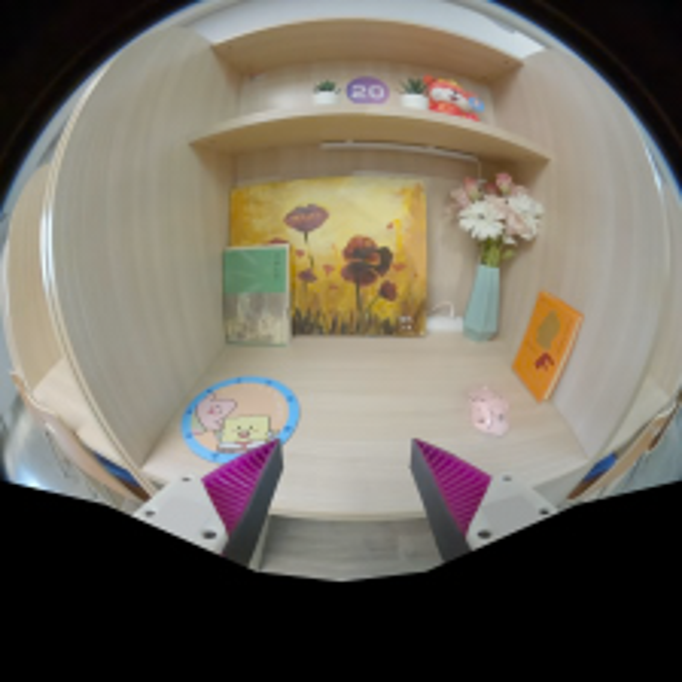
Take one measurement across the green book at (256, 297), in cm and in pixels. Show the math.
Real span ≈ 22.9 cm
Edge pixels: (254, 248), (258, 343)
Span in pixels = sqrt((258 - 254)^2 + (343 - 248)^2) = 95 px
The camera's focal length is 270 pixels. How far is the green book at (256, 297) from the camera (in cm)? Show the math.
Distance from the camera = focal length * real span / span in pixels = 270 * 22.9 / 95 = 65.1 cm
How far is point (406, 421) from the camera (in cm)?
40.7
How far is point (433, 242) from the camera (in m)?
0.654
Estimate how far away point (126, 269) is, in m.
0.279
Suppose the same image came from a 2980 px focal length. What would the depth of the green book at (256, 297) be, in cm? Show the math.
Distance from the camera = focal length * real span / span in pixels = 2980 * 22.9 / 95 = 718.3 cm
